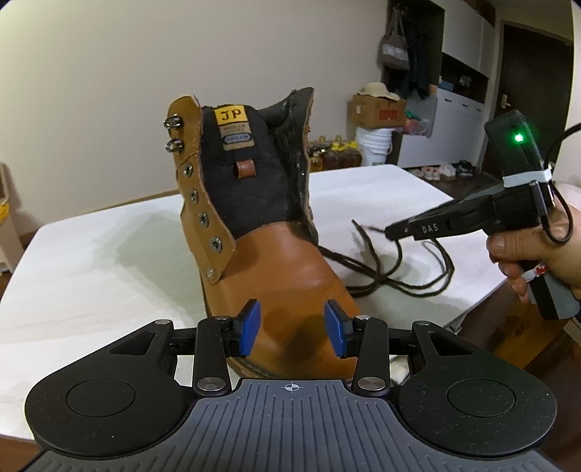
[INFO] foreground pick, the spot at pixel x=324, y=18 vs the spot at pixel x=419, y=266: spot at pixel x=419, y=266
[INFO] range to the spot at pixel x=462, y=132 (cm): 247
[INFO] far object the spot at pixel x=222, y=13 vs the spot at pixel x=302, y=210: spot at pixel x=222, y=13
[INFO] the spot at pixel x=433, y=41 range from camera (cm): 170
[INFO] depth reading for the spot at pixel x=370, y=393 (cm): 6
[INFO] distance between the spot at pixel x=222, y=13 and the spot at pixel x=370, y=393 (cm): 194
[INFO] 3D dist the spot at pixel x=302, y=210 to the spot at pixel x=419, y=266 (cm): 20
